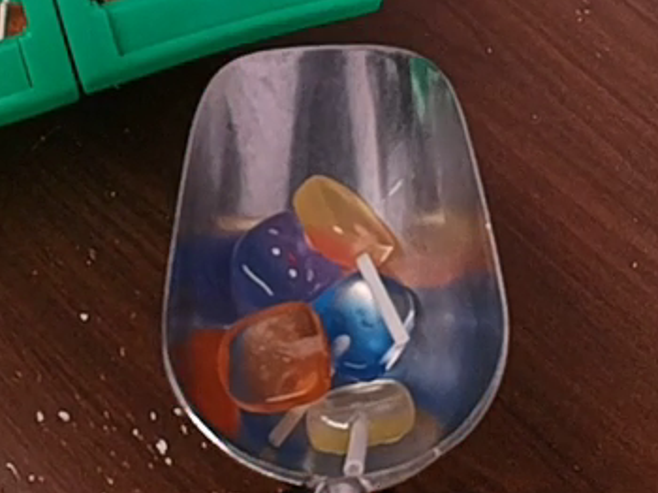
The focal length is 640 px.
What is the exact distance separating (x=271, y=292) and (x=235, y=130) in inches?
1.46

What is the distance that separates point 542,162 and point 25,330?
0.876 feet

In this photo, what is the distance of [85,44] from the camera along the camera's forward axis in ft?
0.646

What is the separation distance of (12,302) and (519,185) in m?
0.249

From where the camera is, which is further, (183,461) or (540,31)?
(540,31)

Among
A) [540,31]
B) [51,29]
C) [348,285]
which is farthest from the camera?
[540,31]

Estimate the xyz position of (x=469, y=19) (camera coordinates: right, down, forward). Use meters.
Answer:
(0.085, -0.136, 0.363)

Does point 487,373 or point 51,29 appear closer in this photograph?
point 487,373

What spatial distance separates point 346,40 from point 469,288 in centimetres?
24.7

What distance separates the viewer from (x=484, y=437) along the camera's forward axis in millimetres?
262

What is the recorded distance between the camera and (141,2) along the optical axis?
20.0cm

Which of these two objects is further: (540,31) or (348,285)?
(540,31)

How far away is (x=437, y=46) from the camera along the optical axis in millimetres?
348

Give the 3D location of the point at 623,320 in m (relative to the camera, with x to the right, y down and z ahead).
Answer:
(0.148, 0.040, 0.299)

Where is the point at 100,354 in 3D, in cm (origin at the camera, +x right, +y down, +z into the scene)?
(-9.1, 4.5, 24.4)

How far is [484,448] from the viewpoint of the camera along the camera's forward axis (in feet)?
0.854

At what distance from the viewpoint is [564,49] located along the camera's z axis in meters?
0.371

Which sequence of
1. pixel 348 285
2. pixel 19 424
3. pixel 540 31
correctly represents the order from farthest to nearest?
1. pixel 540 31
2. pixel 19 424
3. pixel 348 285

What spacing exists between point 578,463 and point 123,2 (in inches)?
10.47

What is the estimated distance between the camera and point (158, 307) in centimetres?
25.7

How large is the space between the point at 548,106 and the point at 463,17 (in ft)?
0.246

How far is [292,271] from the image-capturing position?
0.125 m

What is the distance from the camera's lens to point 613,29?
0.393 m
